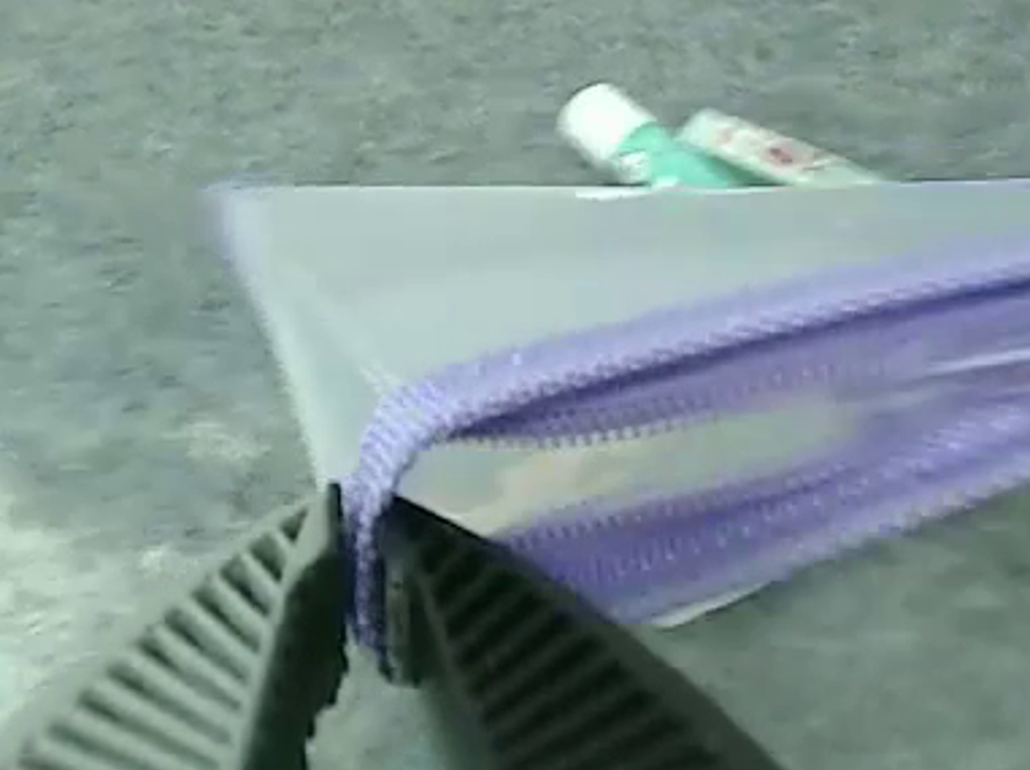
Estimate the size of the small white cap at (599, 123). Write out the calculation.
Actual size ≈ 2.0 cm
Endpoints: (577, 146), (626, 96)
Apparent size = √((626 - 577)² + (146 - 96)²) = 70 px
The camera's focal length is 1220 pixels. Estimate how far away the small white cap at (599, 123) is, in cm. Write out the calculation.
Distance from the camera = focal length · actual size / apparent size = 1220 · 2.0 / 70 = 34.9 cm
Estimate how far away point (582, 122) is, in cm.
35.5
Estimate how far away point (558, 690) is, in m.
0.10
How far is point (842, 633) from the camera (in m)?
0.26
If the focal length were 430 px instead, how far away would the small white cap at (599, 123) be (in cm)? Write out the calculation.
Distance from the camera = focal length · actual size / apparent size = 430 · 2.0 / 70 = 12.3 cm
